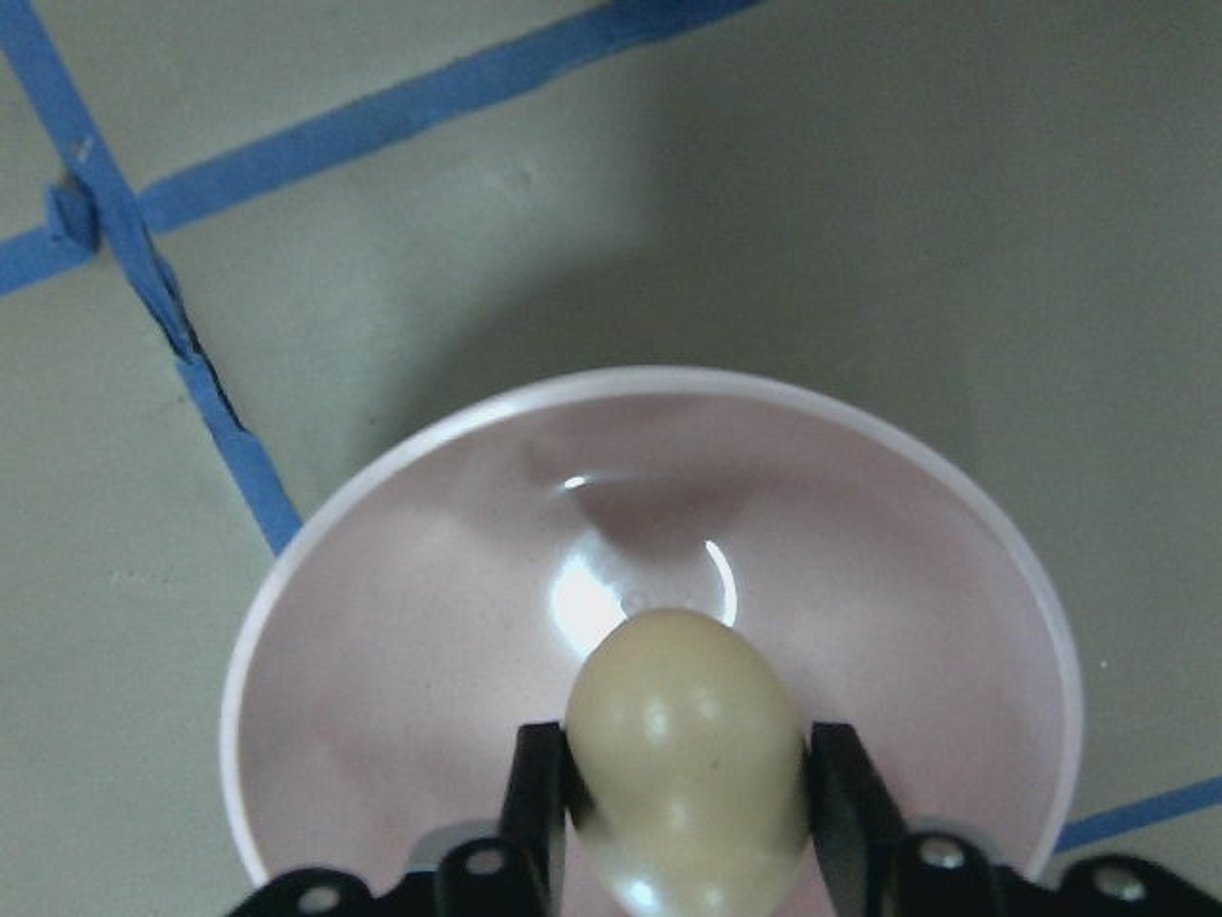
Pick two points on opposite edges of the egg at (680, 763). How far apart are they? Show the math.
Physical size ≈ 3.8 cm
Endpoints: (577, 768), (802, 759)
Size in pixels = √((802 - 577)² + (768 - 759)²) = 225 px
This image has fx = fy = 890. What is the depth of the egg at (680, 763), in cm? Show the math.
Distance from the camera = focal length · physical size / size in pixels = 890 · 3.8 / 225 = 15.0 cm
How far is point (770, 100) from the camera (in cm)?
18.3
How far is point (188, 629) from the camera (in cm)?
21.8
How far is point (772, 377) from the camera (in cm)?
20.4
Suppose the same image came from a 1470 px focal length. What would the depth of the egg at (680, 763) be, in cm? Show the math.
Distance from the camera = focal length · physical size / size in pixels = 1470 · 3.8 / 225 = 24.8 cm
